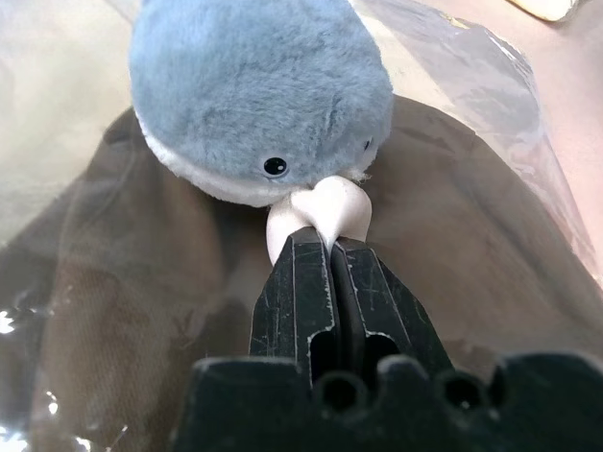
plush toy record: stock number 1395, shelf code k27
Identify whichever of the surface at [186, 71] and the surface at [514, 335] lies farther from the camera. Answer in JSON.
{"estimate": "surface at [514, 335]"}

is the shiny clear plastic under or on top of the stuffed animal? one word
under

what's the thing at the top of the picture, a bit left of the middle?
a blue and white plush toy

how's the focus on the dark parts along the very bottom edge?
they're blurry

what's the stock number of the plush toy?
the plush toy's stock number is 1395.

